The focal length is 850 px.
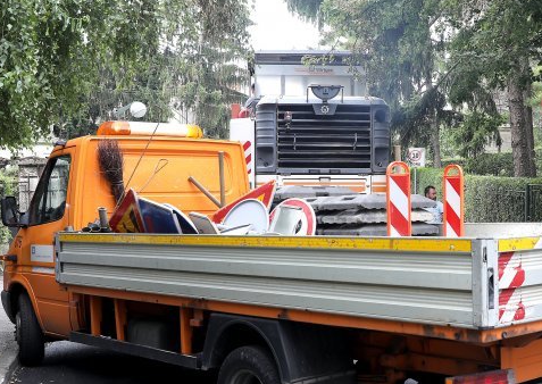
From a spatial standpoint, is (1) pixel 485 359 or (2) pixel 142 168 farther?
(2) pixel 142 168

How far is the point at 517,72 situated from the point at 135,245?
11.5 meters

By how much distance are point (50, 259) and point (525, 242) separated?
511cm

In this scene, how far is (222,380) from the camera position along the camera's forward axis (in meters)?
5.46

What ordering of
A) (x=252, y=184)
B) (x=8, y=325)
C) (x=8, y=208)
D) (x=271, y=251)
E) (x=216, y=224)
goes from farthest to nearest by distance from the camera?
(x=252, y=184) → (x=8, y=325) → (x=8, y=208) → (x=216, y=224) → (x=271, y=251)

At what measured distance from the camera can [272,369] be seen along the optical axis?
16.4 feet

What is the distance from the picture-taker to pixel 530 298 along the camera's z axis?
4.00 m

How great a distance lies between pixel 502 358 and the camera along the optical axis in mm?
4447

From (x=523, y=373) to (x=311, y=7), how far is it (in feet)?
81.8

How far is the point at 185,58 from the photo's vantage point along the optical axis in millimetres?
26337

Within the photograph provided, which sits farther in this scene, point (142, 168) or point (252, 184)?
point (252, 184)

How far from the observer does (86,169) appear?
7626mm

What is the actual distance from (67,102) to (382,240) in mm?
8045

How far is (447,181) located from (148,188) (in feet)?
9.73

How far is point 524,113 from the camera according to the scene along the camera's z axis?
2063 cm

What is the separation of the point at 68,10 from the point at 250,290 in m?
6.11

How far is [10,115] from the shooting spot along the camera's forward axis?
10921mm

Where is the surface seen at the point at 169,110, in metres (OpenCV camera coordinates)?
(-3.96, -3.19, 33.46)

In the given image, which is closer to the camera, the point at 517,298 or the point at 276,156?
the point at 517,298

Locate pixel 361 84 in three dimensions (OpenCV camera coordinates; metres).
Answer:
(1.73, -2.05, 16.17)

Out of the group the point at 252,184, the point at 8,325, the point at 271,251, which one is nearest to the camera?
the point at 271,251

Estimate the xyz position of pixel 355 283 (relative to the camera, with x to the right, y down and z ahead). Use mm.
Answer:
(432, 469, 4354)

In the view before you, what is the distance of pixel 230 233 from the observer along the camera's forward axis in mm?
5995
